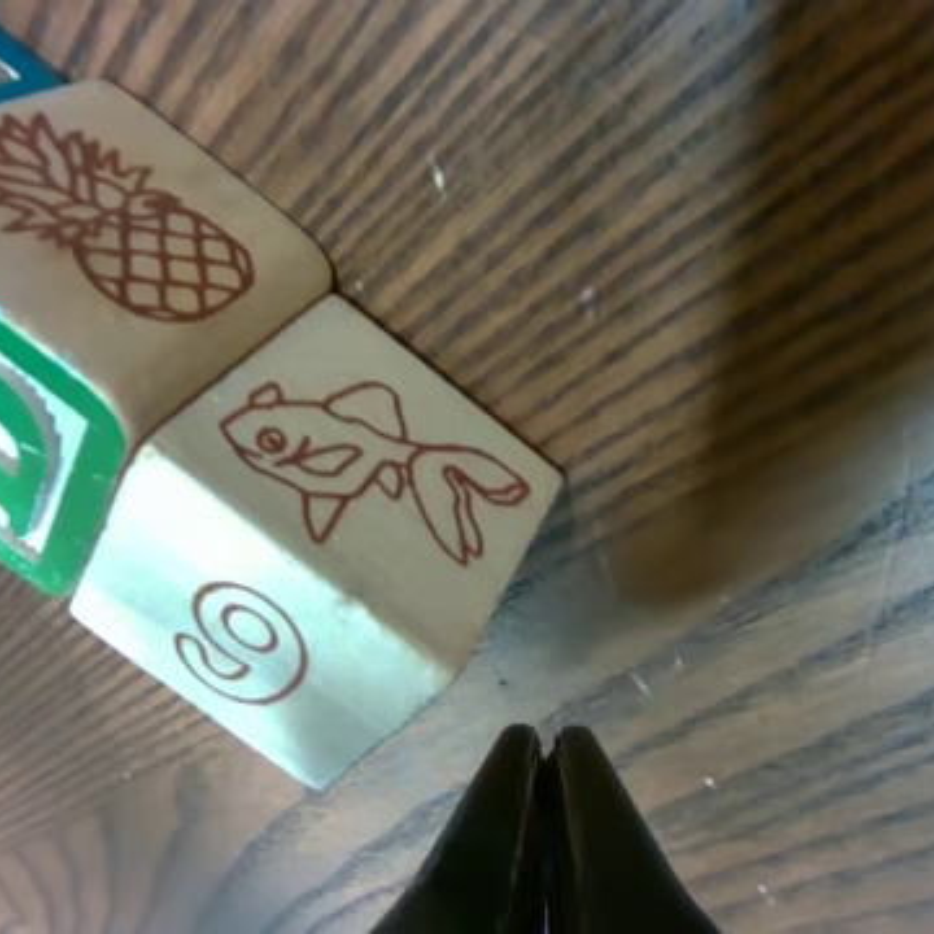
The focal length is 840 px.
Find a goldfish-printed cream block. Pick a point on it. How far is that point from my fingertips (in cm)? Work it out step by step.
Where the fingertips would meet: pixel (540, 773), depth ≈ 9.5 cm
Goldfish-printed cream block: pixel (333, 504), depth ≈ 7.0 cm
Ahead = object depth − fingertip depth = 7.0 − 9.5 = -2.5 cm
Right of the fingertips ≈ -1.7 cm
Down from the fingertips ≈ -3.1 cm
Straight-line distance = √(ahead² + right² + down²) = √((-2.5)² + (-1.7)² + (-3.1)²) = 4.3 cm
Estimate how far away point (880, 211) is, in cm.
6.6
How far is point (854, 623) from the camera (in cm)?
8.9
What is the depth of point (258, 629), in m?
0.071
